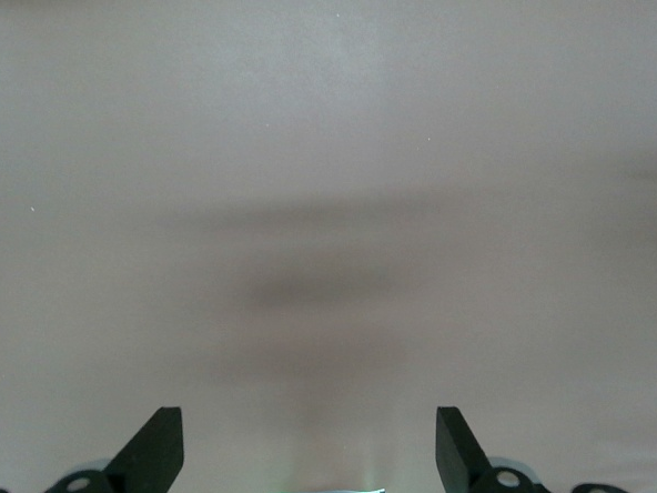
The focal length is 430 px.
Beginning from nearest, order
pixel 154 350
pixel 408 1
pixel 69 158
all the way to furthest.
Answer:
pixel 408 1 → pixel 69 158 → pixel 154 350

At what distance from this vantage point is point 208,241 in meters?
0.556

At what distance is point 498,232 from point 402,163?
0.524ft

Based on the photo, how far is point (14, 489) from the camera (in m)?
0.669

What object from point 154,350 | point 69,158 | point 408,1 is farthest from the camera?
point 154,350

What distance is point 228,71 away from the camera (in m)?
0.495

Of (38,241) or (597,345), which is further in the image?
(597,345)

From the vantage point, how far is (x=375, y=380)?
2.053 feet

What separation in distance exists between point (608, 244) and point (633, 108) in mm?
175

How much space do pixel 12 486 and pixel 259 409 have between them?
409 mm

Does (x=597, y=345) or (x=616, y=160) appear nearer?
(x=616, y=160)

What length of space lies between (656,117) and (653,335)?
31.4cm

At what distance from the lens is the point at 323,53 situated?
0.491 m

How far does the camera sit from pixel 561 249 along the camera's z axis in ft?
1.867

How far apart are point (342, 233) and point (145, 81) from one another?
0.291m

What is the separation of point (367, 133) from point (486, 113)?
0.476 feet

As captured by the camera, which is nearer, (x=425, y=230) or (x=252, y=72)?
(x=252, y=72)

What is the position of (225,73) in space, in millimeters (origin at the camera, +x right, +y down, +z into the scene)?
(-117, -197, 495)

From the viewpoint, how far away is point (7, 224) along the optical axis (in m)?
0.543

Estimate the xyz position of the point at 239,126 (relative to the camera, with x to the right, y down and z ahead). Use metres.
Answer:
(-0.106, -0.142, 0.513)

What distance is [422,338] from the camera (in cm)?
60.6

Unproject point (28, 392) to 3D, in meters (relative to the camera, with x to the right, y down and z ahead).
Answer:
(-0.431, 0.210, 0.618)

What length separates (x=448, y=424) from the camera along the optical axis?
0.131 meters
